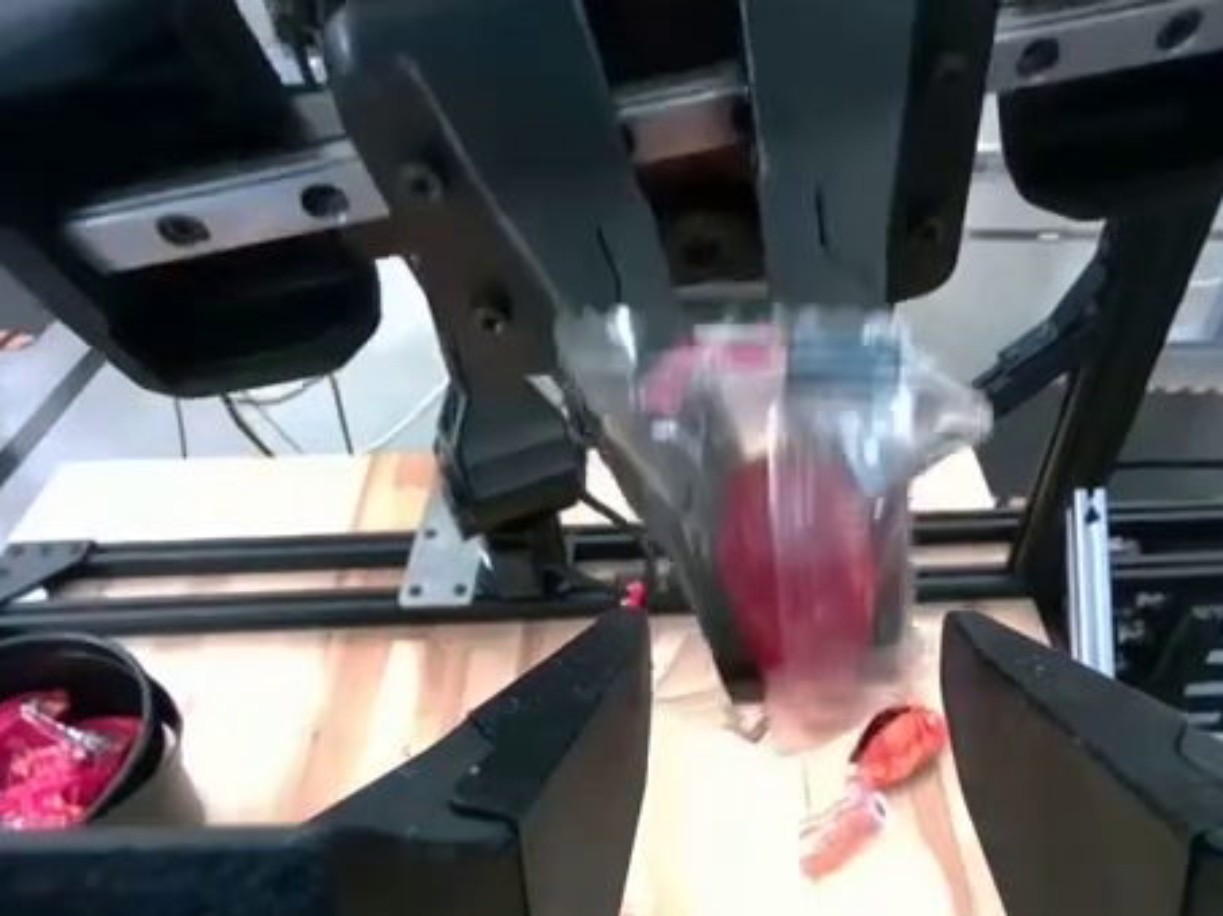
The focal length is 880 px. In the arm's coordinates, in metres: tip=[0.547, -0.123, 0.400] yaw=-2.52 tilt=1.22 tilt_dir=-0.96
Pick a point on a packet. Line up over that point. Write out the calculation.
Packet: pixel (795, 528)
Where the gripper would land: (801, 647)
Gap right in the image ≈ -0.004 m
Gap up in the image ≈ -0.017 m, ignoring height (the point only appears above the landing spot because of the viewpoint)
Image right, in the arm's axes = (cos(yaw), sin(yaw)) = (cos(-2.52), sin(-2.52)) = (-0.813, -0.582)
Image up, in the arm's axes = (-sin(yaw), cos(yaw)) = (0.582, -0.813)
Move = gap right × image right + gap up × image up = -0.004 × (-0.813, -0.582) + (-0.017) × (0.582, -0.813) = (-0.007, 0.016) m
Target = tip + move = (0.547, -0.123) + (-0.007, 0.016) = (0.540, -0.107) m
Distance to move = √((-0.007)² + 0.016²) = 0.017 m
Lined up already (within 0.02 m)? 0.017 < 0.02, so yes
